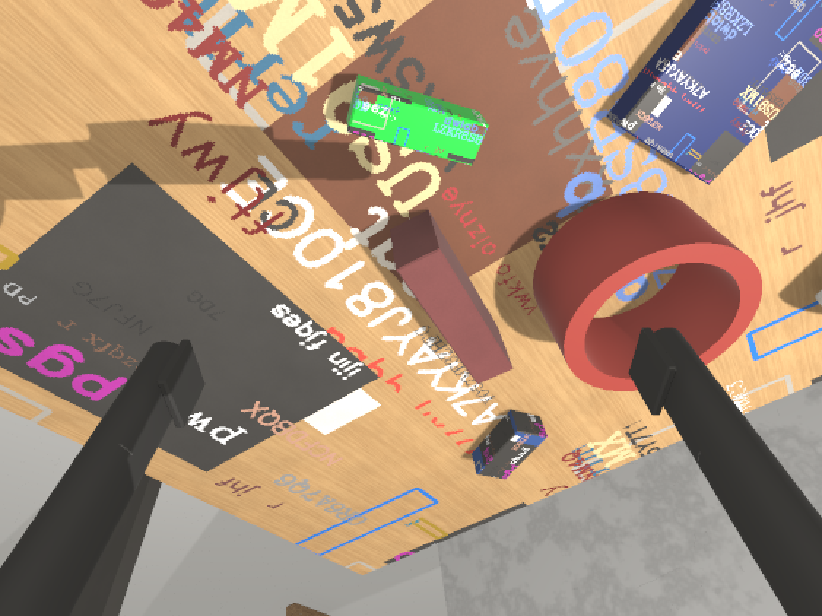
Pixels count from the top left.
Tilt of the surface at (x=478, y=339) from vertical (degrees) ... 90°
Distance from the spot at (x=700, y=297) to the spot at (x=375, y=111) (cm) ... 20.0 cm
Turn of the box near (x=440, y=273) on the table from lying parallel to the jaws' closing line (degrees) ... 64°
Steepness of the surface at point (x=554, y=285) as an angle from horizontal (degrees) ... 90°
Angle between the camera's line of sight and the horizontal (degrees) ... 48°
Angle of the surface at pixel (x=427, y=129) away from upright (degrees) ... 90°
